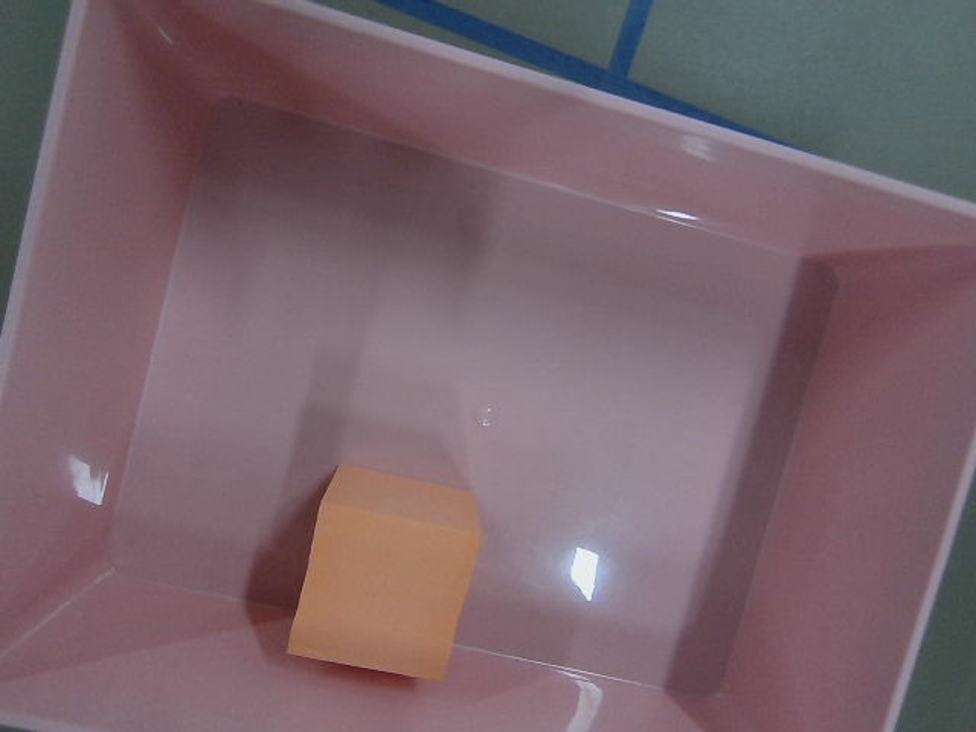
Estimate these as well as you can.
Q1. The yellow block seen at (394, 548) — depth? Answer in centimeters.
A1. Around 27.3 cm.

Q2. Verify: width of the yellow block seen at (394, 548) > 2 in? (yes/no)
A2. yes

